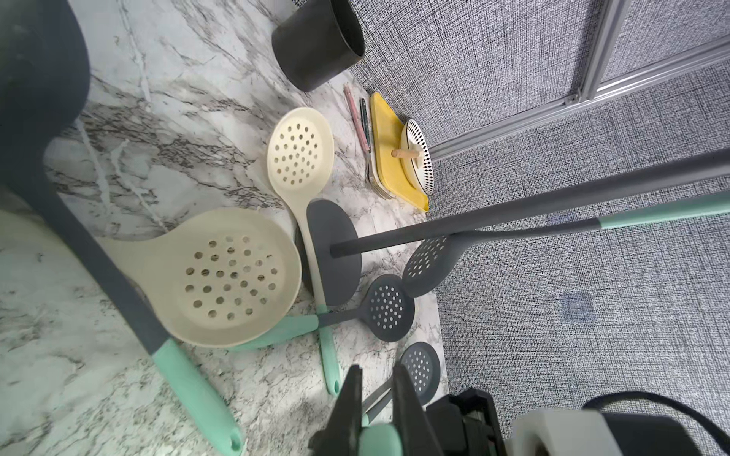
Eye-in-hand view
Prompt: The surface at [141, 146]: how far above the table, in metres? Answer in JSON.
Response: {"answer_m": 0.000}

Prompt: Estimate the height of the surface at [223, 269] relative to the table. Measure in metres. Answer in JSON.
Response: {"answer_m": 0.017}

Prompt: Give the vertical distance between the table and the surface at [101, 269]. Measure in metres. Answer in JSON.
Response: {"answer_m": 0.018}

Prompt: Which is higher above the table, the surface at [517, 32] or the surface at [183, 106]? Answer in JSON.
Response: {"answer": "surface at [517, 32]"}

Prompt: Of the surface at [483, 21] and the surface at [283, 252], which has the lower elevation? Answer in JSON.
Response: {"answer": "surface at [283, 252]"}

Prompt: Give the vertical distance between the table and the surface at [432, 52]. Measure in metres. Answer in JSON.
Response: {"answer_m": 0.141}

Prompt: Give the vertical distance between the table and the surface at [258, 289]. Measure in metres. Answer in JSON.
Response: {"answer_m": 0.034}

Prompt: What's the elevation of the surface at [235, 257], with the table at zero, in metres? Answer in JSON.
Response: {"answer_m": 0.021}

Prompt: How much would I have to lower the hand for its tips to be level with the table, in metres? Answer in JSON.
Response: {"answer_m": 0.167}

